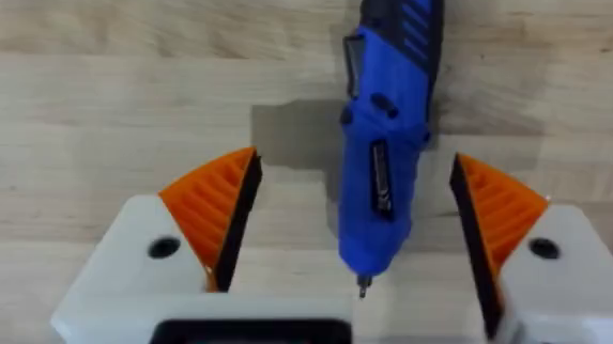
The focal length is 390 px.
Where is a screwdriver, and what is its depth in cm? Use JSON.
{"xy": [386, 142], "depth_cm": 22.7}
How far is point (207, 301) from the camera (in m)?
0.115
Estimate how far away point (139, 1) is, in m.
0.244
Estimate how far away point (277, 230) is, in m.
0.286
